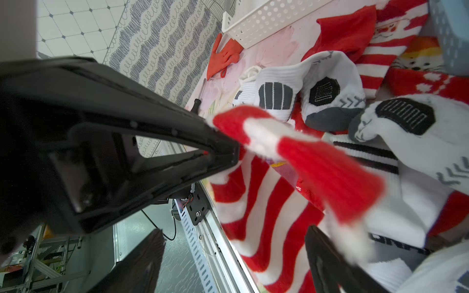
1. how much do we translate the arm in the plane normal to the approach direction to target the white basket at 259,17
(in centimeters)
right: 5.7 cm and up: 15.7 cm
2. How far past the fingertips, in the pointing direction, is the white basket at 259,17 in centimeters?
37.7 cm
